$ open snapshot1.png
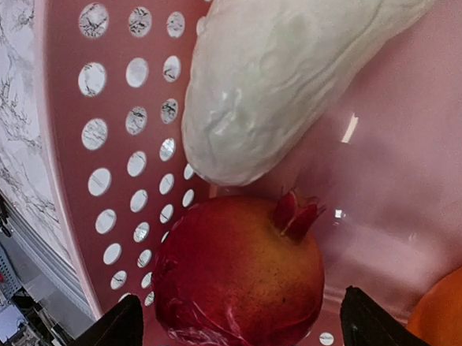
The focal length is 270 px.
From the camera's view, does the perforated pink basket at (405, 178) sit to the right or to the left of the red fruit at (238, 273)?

Right.

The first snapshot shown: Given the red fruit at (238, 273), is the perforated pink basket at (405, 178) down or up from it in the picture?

Up.

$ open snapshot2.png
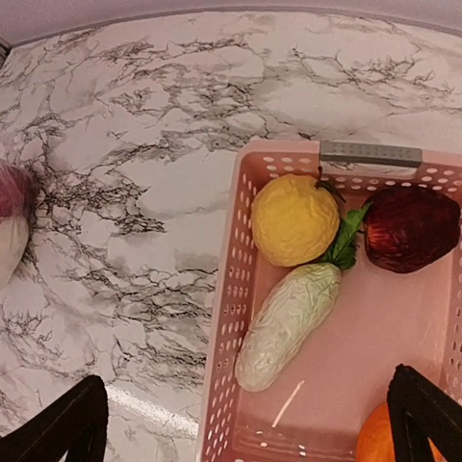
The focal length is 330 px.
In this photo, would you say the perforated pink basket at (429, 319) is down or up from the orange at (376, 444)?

Up.

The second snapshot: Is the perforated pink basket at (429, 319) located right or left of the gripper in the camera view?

Right.

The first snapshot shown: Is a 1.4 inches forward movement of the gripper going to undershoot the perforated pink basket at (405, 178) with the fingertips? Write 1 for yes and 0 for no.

0

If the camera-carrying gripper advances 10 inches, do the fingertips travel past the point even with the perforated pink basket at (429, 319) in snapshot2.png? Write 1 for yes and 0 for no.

1

